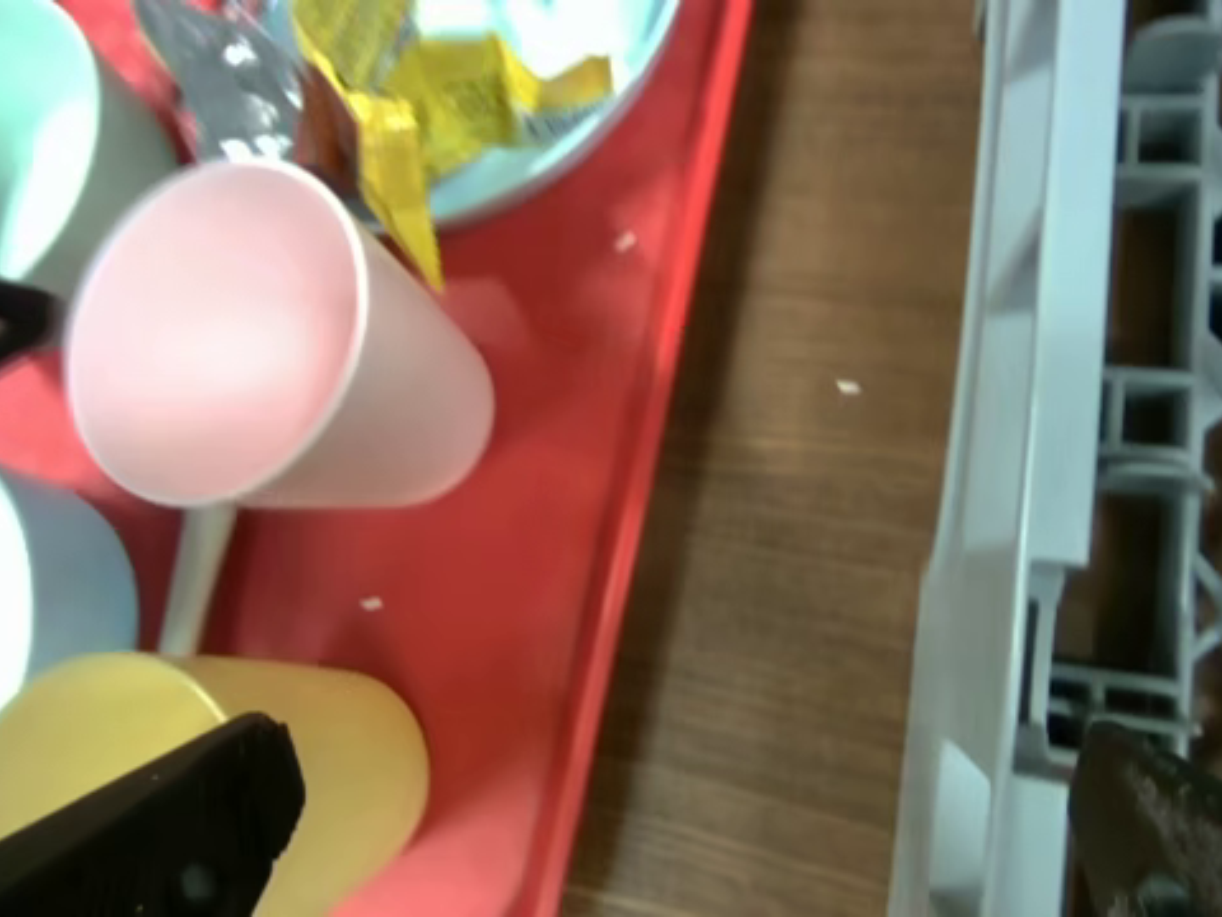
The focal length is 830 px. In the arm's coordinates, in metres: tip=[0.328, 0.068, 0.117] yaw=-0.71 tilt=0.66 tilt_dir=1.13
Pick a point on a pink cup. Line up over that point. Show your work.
Pink cup: pixel (255, 345)
Going straight down, the gripper lands at: (777, 683)
Error right in the image ≈ -0.122 m
Error up in the image ≈ 0.082 m
Image right, in the arm's axes = (cos(yaw), sin(yaw)) = (cos(-0.71), sin(-0.71)) = (0.758, -0.652)
Image up, in the arm's axes = (-sin(yaw), cos(yaw)) = (0.652, 0.758)
Move = error right × image right + error up × image up = -0.122 × (0.758, -0.652) + 0.082 × (0.652, 0.758) = (-0.039, 0.142) m
Target = tip + move = (0.328, 0.068) + (-0.039, 0.142) = (0.289, 0.210) m
Distance to move = √((-0.039)² + 0.142²) = 0.147 m
Lined up before the move (within 0.02 m)? 0.147 ≥ 0.02, so no
